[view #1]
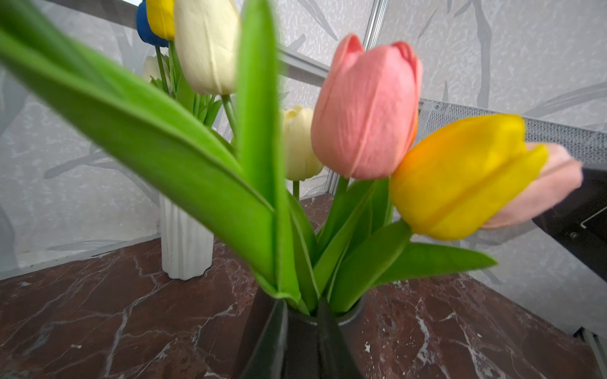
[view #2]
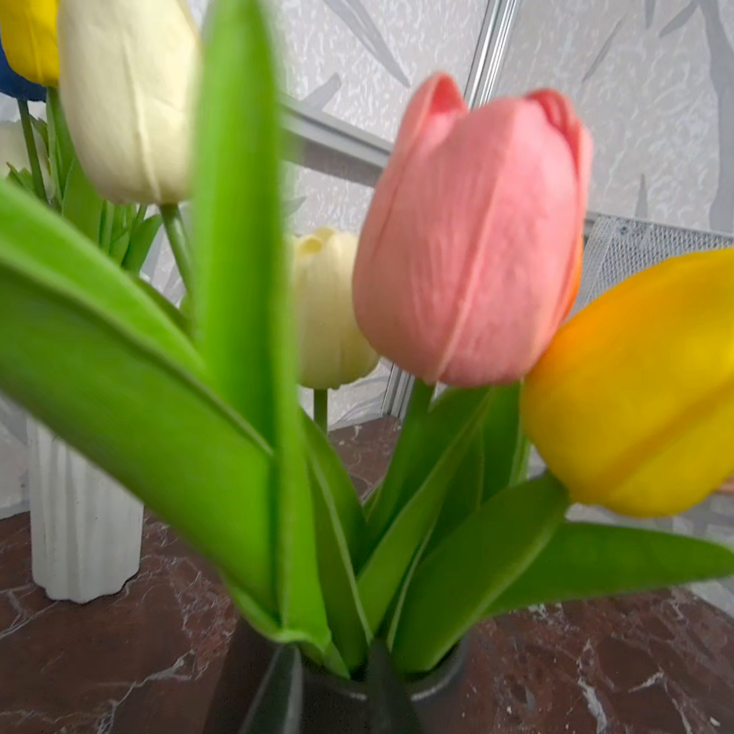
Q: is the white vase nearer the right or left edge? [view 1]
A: left
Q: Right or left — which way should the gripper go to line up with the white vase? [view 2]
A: left
